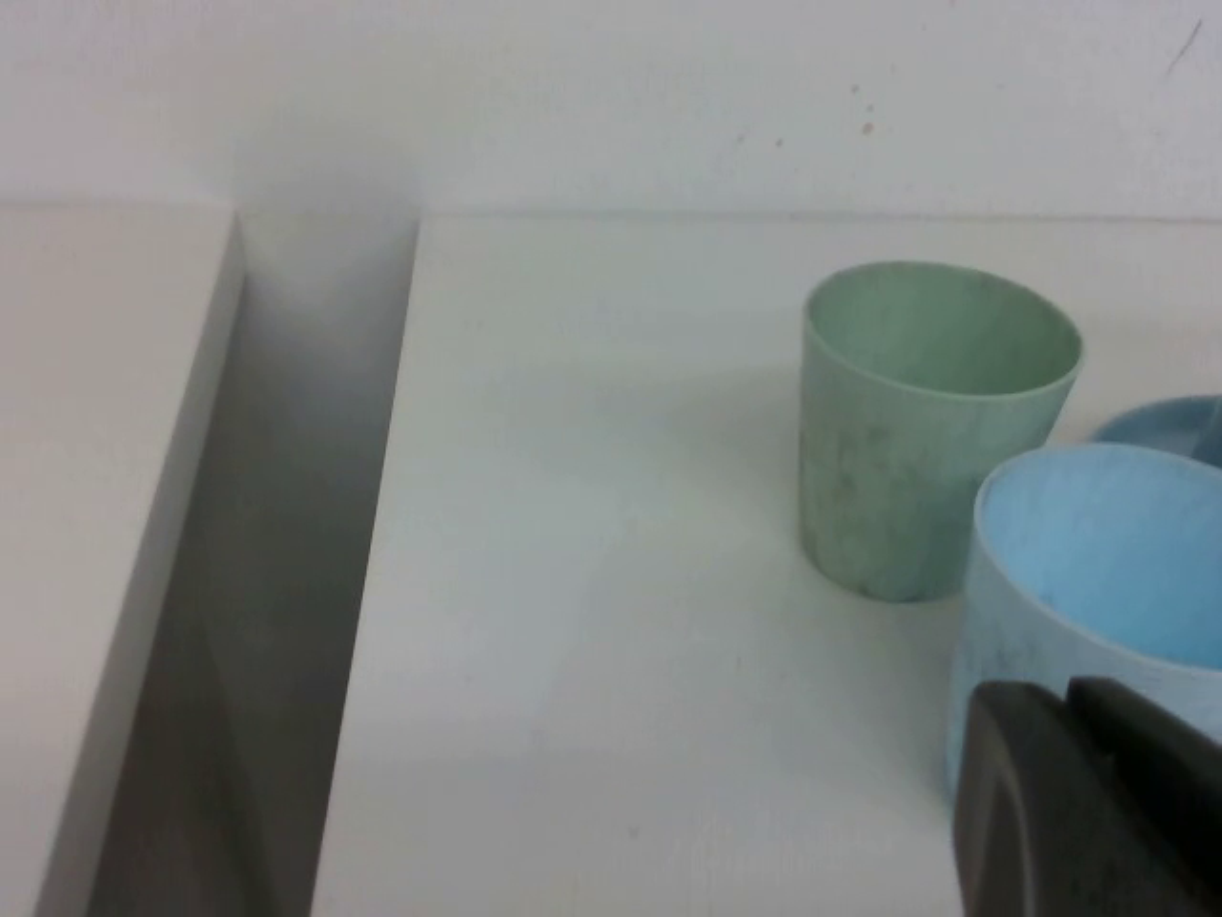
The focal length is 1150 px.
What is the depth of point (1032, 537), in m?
0.304
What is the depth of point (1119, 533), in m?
0.304
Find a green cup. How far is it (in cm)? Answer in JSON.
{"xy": [940, 367], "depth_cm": 38.3}
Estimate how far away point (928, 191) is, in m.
0.624
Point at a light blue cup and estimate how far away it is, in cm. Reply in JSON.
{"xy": [1096, 539], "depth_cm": 30.6}
